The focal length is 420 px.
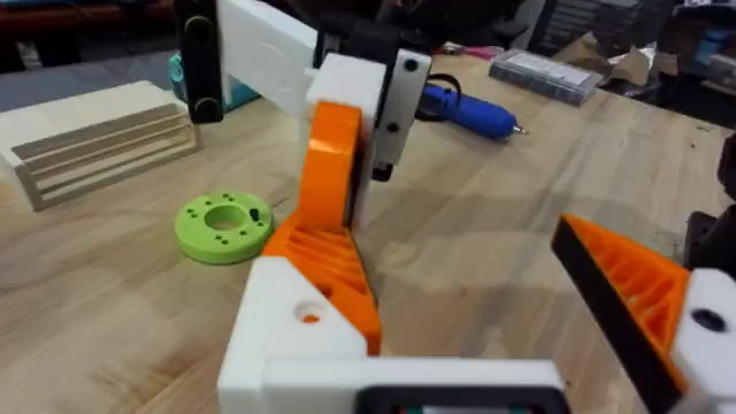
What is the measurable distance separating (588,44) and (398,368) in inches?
66.33

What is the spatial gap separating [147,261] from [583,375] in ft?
1.227

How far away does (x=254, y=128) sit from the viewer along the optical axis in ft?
1.887

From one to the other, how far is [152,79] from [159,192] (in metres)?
1.115

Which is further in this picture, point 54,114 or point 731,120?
point 731,120

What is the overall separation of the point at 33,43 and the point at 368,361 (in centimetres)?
151.1

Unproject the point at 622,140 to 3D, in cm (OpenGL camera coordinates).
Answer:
(42.0, 11.5, -68.1)

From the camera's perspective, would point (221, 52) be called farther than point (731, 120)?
No

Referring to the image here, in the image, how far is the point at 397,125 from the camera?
25.1 cm

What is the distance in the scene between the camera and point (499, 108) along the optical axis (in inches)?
24.15

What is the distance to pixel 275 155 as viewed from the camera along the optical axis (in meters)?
0.525

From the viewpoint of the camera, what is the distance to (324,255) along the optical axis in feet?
0.544

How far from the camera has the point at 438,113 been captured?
65.7 centimetres

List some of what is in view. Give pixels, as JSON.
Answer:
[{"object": "green ring disc", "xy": [224, 225]}]

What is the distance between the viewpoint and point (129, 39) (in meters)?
1.353

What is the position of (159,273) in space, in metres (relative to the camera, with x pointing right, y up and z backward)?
(-0.176, -0.053, -0.359)

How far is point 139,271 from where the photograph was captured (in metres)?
0.358

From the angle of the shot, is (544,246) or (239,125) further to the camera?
(239,125)
